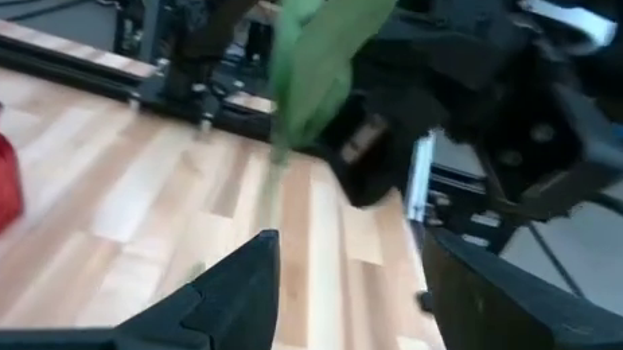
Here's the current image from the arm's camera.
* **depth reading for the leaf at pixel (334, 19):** 14.0 cm.
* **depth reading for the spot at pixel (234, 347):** 6.6 cm.
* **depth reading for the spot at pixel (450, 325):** 9.0 cm.
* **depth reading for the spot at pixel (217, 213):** 48.8 cm.
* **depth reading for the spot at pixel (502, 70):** 18.3 cm.
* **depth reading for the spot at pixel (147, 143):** 57.2 cm.
